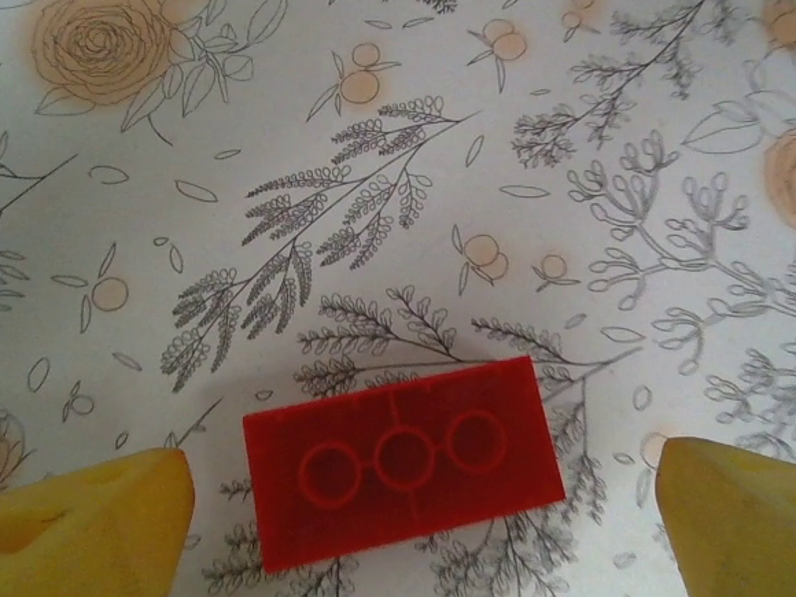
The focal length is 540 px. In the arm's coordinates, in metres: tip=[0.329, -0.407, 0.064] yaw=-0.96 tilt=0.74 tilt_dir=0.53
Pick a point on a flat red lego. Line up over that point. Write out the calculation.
Flat red lego: at (402, 460)
Spot straight below the gripper: (417, 464)
Offset right in the picture ~ -0.003 m
Offset up in the picture ~ 0.001 m
Picture right, in the arm's axes = (cos(yaw), sin(yaw)) = (cos(-0.96), sin(-0.96)) = (0.574, -0.819)
Picture up, in the arm's axes = (-sin(yaw), cos(yaw)) = (0.819, 0.574)
Move = offset right * picture right + offset up * picture up = -0.003 * (0.574, -0.819) + 0.001 * (0.819, 0.574) = (-0.001, 0.003) m
Goal = tip + move = (0.329, -0.407) + (-0.001, 0.003) = (0.328, -0.404) m
Length of the move = sqrt((-0.001)**2 + 0.003**2) = 0.003 m
Lined up to begin with (within 0.02 m)? 0.003 < 0.02, so yes
